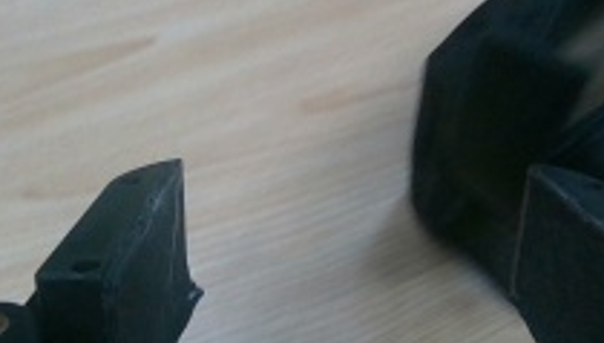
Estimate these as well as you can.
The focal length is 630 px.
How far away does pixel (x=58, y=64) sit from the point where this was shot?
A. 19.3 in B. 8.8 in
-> B.
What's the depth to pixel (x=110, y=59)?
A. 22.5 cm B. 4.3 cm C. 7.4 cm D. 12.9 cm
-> A.
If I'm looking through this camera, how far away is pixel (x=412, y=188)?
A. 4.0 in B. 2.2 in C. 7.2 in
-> C.
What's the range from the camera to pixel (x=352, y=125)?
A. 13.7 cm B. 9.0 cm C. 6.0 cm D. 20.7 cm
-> D.
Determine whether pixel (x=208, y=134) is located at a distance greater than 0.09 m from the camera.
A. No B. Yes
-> B.
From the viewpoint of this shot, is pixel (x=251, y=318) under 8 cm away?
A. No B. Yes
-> A.
